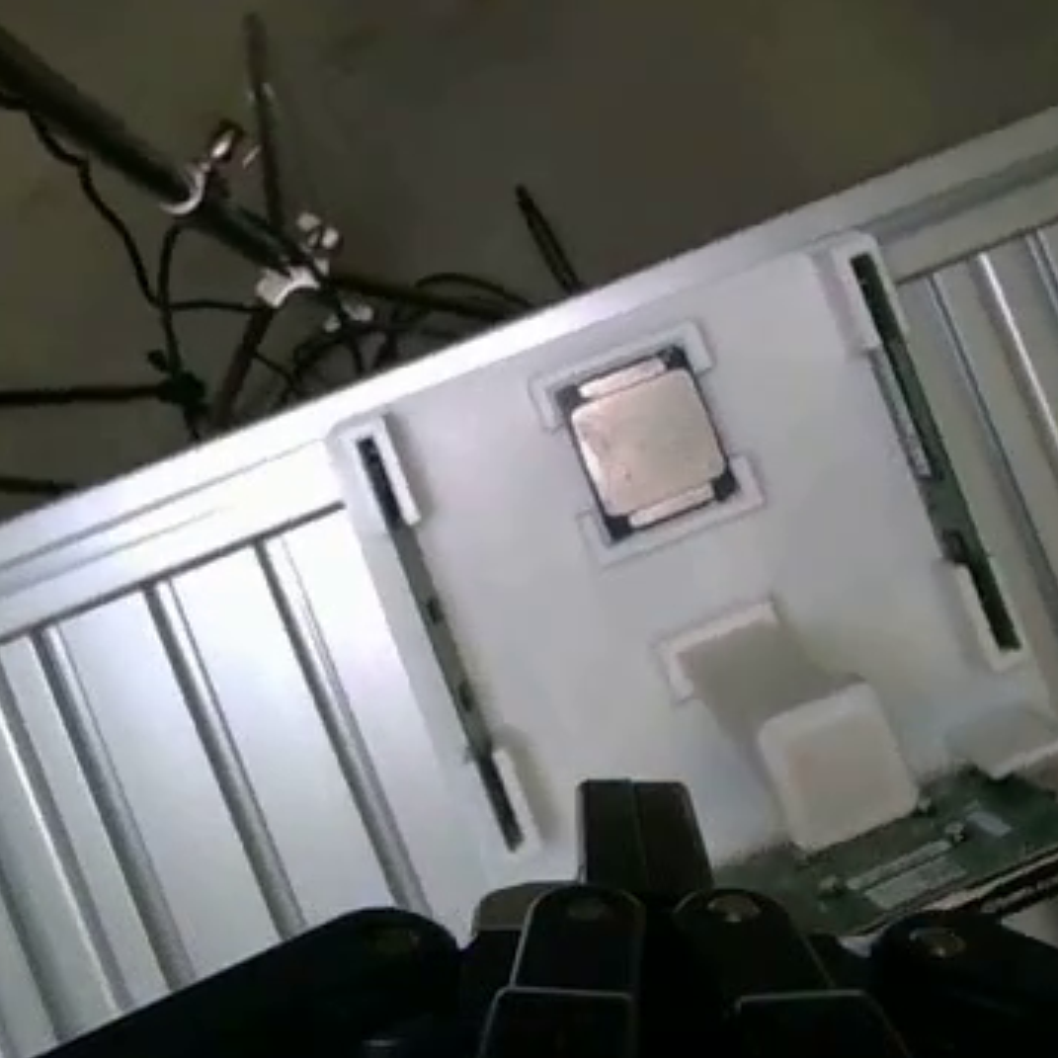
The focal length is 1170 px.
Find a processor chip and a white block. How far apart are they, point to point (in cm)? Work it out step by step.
Processor chip: at (635, 440), depth ~ 37.2 cm
White block: at (828, 760), depth ~ 24.0 cm
Offset across the image ~ 6.7 cm
Depth offset = 37.2 - 24.0 = 13.2 cm
Straight-line distance = sqrt(offset across the image**2 + depth offset**2) = sqrt(6.7**2 + 13.2**2) = 14.8 cm
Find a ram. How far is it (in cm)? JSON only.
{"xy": [955, 857], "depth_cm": 32.2}
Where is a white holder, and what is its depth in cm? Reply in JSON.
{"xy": [526, 549], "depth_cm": 38.2}
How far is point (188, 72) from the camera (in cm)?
124.8
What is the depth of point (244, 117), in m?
1.244
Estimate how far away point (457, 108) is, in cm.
125.3
